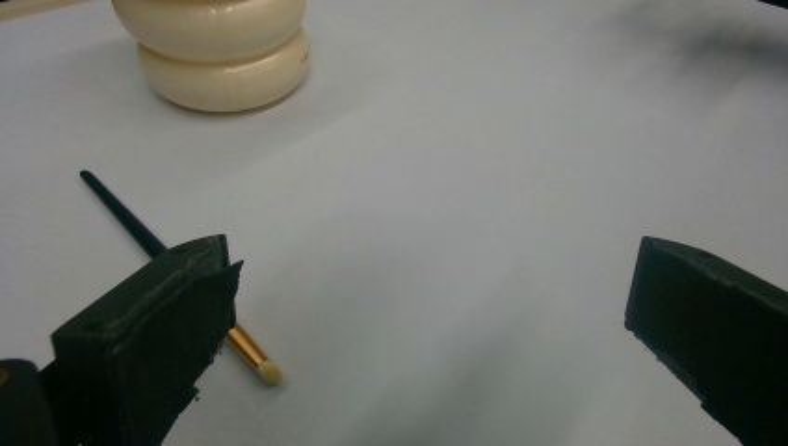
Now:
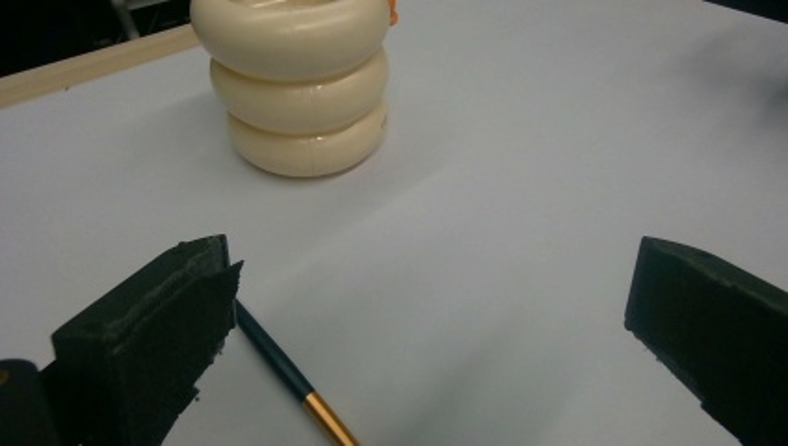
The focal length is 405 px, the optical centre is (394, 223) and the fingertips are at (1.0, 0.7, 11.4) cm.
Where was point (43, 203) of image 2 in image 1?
out of view
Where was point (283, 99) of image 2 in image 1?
[186, 19]
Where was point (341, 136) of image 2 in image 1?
[256, 66]
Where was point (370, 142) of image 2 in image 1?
[291, 77]
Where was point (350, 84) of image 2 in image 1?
[262, 8]
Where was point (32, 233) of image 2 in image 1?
out of view
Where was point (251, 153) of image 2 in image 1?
[162, 85]
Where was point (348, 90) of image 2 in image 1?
[260, 14]
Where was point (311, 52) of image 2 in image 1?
out of view
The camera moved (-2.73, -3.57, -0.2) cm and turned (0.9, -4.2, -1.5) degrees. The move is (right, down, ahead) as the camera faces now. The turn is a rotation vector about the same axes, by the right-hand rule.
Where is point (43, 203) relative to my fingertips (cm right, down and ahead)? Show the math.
Same point in image 1: out of view, so can't triangulate
Depth by eye ≈ 23.3 cm
Right of the camera ≈ -20.4 cm
Down from the camera ≈ -1.2 cm
From the fingertips = (right, down, depth) - fingertips = (-20.4, -1.2, 23.3) - (1.0, 0.7, 11.4) = (-21.4, -1.9, 11.9) cm
If I closed now, would that point be between the fingertips? no
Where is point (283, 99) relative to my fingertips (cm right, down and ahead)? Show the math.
Same point in image 1: (186, 19)
Lens distortion: small
Corrected for the turn = (186, 19) rotated by (-0.9, 4.2, 1.5) degrees = (229, 29)
Disparity in y = 29 - 99 = -70 px
Pixels from centre = 29 - 223 = -194 px
Depth = (focal length × move down - pixels from centre × move ahead) / disparity = (405 × (-3.57) - (-194) × (-0.2)) / (-70) = (-1445.85 - 38.8) / (-70) = -1484.65 / (-70) = 21.2 cm
Right of the camera = (x - centre x) × depth / focal length = (283 - 394) × 21.2 / 405 = -5.8 cm
Down from the camera = (y - centre y) × depth / focal length = (99 - 223) × 21.2 / 405 = -6.5 cm
From the fingertips = (right, down, depth) - fingertips = (-5.8, -6.5, 21.2) - (1.0, 0.7, 11.4) = (-6.8, -7.2, 9.8) cm
If I closed now, would that point be between the fingertips? no
